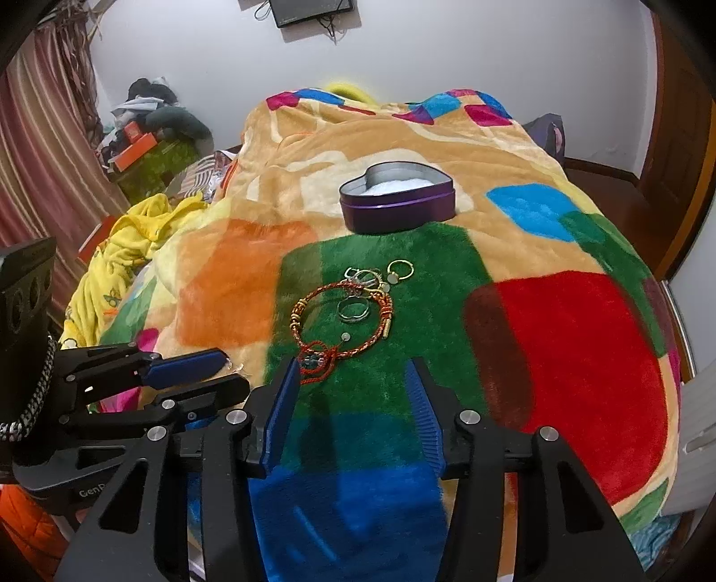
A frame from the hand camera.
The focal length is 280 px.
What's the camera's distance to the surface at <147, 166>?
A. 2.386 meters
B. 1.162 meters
B
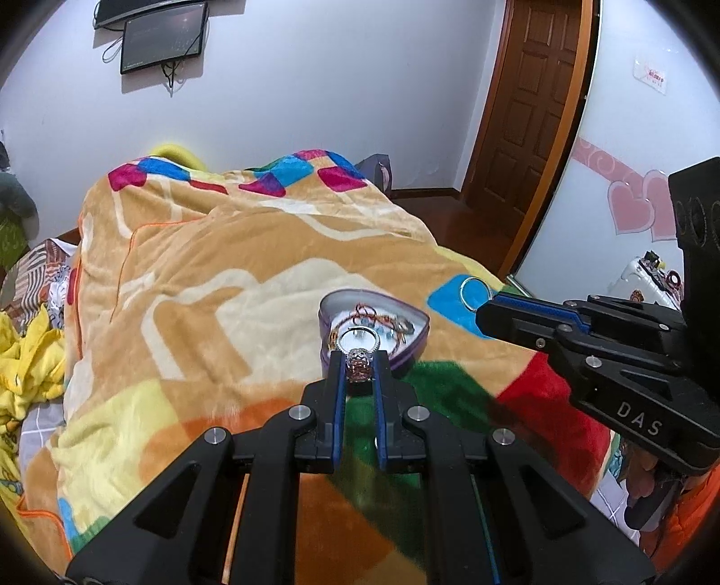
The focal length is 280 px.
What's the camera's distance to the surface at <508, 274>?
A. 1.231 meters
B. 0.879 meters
A
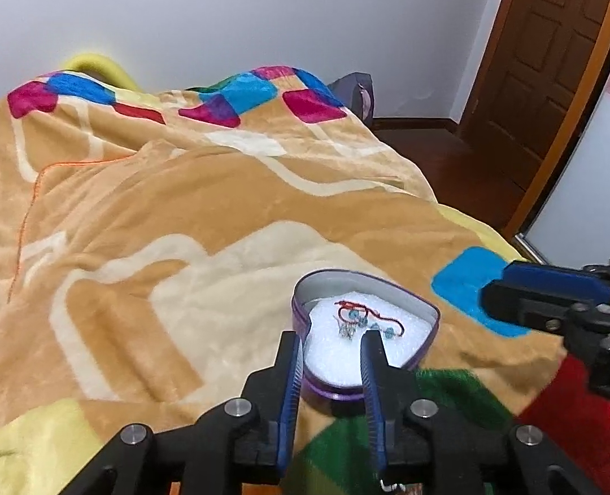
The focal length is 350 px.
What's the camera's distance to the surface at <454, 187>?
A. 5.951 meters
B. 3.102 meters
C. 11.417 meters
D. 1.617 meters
D
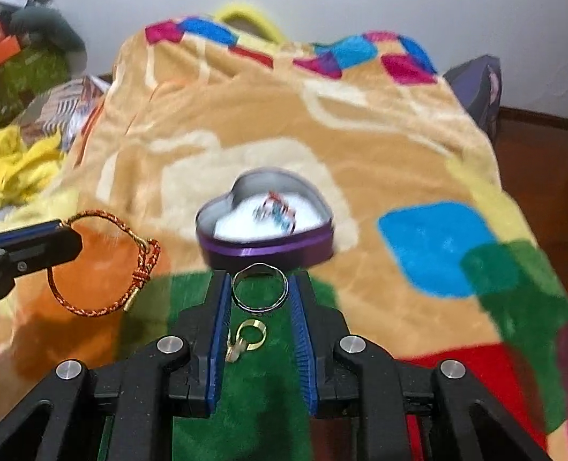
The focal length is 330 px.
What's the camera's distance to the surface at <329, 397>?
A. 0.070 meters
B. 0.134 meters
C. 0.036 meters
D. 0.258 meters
A
